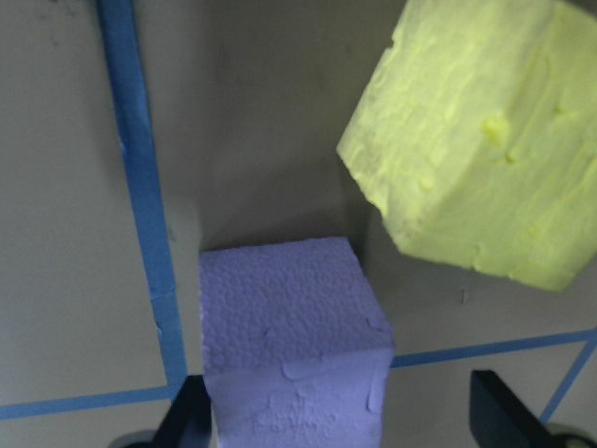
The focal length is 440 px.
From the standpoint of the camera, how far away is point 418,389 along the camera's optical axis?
25.2 cm

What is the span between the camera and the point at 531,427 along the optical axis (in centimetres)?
11.0

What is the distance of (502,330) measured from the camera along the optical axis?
23.6 centimetres

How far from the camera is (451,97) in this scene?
0.10 metres

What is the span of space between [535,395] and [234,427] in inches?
9.17

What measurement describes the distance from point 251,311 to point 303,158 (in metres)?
0.06

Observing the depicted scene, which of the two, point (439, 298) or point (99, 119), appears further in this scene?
point (439, 298)

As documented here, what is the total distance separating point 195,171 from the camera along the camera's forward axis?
0.15 metres

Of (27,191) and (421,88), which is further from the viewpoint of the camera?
(27,191)

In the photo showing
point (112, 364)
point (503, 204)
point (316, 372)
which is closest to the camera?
point (503, 204)

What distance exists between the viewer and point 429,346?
0.23 metres

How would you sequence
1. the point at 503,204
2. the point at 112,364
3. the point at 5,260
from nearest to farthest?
the point at 503,204, the point at 5,260, the point at 112,364

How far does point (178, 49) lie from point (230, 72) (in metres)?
0.02

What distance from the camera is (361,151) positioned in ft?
0.45

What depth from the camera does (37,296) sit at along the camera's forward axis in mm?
167

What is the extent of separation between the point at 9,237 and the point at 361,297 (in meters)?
0.12

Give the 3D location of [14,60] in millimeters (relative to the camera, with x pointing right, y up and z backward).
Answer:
(-78, 45, -121)

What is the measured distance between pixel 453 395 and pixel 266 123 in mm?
208

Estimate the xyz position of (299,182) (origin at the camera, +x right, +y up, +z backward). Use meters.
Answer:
(0.000, 0.015, -0.160)

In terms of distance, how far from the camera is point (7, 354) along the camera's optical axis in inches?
7.09

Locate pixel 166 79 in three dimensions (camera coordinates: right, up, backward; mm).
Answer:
(-39, 43, -131)

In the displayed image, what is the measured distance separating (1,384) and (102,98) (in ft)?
0.46

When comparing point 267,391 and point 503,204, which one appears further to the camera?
point 267,391
